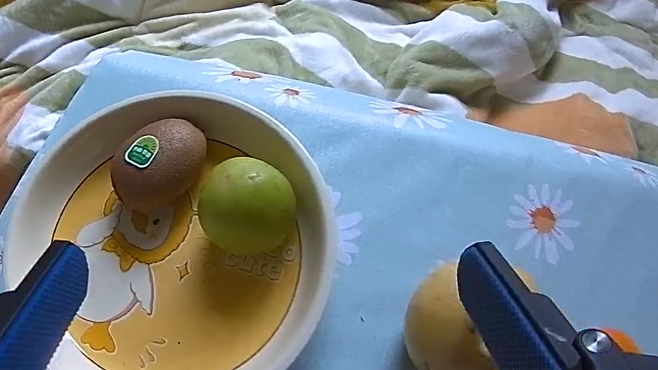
Can you see whether the green sticker or the yellow fruit seen at (444, 339) is farther from the camera? -> The green sticker.
Could you estimate how far the green round fruit seen at (248, 205) is from the camera? -> 21.7 cm.
Would you say the green round fruit seen at (248, 205) is wider than 3 cm? (Y/N) -> Y.
distance the yellow fruit seen at (444, 339) and the green round fruit seen at (248, 205) -> 11.6 cm.
